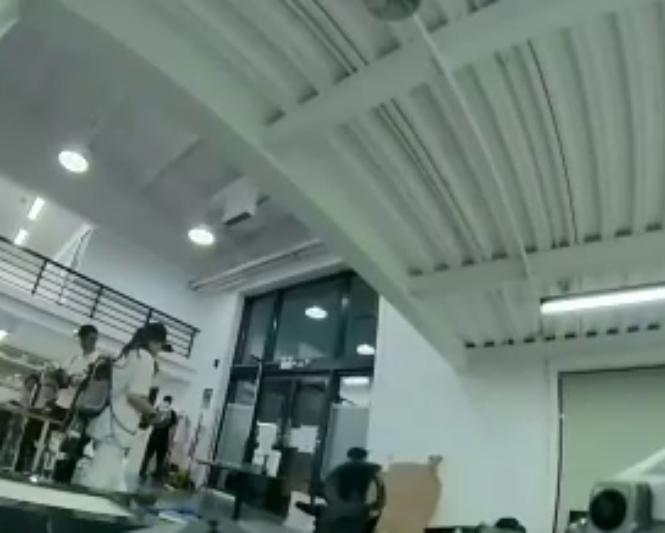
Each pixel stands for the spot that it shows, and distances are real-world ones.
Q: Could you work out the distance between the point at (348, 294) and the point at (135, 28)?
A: 18.1 ft
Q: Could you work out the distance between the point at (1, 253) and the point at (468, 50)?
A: 23.1 ft
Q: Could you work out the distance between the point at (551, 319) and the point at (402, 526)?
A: 9.2 ft
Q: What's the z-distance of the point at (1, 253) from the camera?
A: 15.8 ft
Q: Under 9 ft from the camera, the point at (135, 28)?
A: yes
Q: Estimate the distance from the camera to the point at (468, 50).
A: 4.9 ft
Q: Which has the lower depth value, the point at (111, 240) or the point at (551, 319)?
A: the point at (551, 319)
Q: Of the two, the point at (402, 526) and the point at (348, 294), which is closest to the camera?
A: the point at (402, 526)
